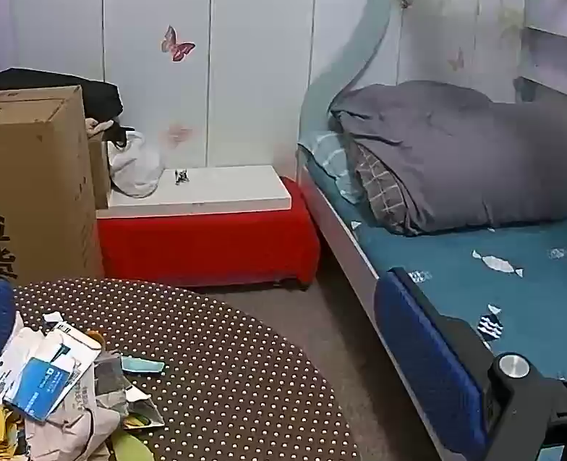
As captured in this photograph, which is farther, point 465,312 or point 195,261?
point 195,261

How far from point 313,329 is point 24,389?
124.7 centimetres

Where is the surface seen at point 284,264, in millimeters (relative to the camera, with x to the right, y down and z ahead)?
(6, 122, 1613)

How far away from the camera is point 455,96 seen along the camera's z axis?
1.605 m

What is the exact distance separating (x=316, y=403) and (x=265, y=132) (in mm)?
1380

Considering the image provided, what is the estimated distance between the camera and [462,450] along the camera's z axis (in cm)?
7.5

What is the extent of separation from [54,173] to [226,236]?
684mm

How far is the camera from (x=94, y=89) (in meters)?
1.319

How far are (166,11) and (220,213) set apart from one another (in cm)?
73.6

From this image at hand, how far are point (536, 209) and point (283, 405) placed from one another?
48.01 inches

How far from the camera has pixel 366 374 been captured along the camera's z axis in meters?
1.355

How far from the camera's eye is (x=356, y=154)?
56.48 inches

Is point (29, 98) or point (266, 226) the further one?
point (266, 226)

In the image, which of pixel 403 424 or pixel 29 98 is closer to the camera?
pixel 29 98

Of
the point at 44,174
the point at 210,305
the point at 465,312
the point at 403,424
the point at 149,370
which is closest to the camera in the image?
the point at 149,370

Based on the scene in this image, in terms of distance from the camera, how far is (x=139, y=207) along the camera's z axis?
141.3 centimetres

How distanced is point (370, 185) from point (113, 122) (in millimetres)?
862

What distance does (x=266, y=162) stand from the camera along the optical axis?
1.768 metres

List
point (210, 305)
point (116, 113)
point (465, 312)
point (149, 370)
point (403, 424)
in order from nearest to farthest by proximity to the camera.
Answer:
point (149, 370) → point (210, 305) → point (465, 312) → point (403, 424) → point (116, 113)

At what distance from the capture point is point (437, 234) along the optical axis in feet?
4.227

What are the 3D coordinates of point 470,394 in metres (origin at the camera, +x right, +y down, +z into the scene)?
(0.037, 0.032, 0.077)

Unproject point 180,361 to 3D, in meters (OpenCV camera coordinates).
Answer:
(-0.111, 0.153, 0.488)

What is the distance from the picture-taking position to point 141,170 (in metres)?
1.434
